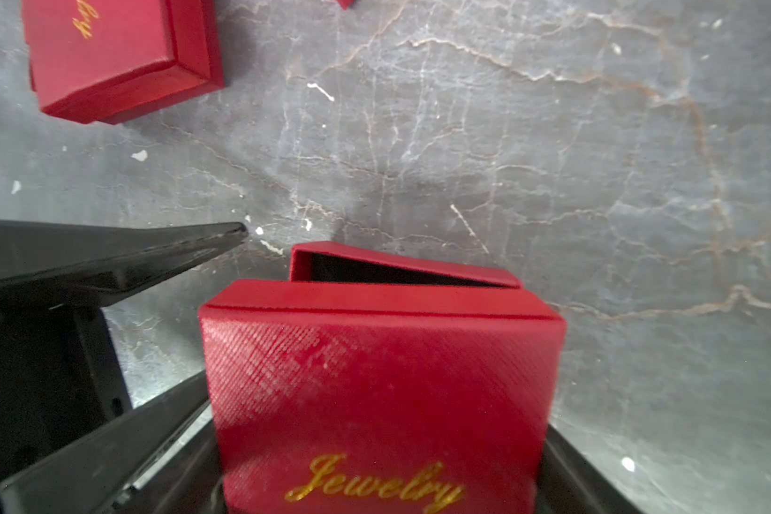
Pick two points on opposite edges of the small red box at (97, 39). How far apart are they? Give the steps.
Real size ~ 8.6 cm
Edges: (29, 48), (215, 26)
Size in pixels = sqrt((215 - 29)**2 + (48 - 26)**2) = 187 px
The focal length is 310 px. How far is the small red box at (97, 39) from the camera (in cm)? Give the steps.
Depth = focal length * real size / size in pixels = 310 * 8.6 / 187 = 14.3 cm
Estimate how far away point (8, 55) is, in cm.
20.9
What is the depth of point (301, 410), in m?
0.074
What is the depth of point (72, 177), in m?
0.198
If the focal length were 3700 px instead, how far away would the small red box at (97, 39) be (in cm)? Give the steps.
Depth = focal length * real size / size in pixels = 3700 * 8.6 / 187 = 170.2 cm
